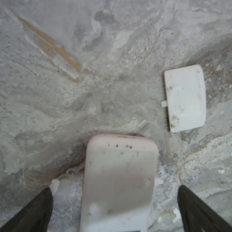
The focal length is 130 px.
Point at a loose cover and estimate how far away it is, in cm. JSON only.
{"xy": [184, 98], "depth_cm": 10.6}
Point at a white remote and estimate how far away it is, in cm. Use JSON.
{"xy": [119, 170], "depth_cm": 9.1}
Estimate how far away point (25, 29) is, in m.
0.085
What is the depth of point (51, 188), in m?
0.102
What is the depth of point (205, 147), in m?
0.123
